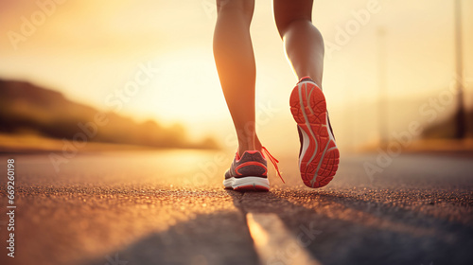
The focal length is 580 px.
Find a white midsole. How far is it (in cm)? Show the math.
Pixel: (246, 182)
Edges: (223, 182), (269, 182)
Size in the image = 269 - 223 = 46 px
Actual size ~ 10.0 cm
Distance = focal length * actual size / size in the image = 580 * 10.0 / 46 = 126.1 cm
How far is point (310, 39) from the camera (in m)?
1.35
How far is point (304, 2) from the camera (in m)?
1.40
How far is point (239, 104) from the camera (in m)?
1.31
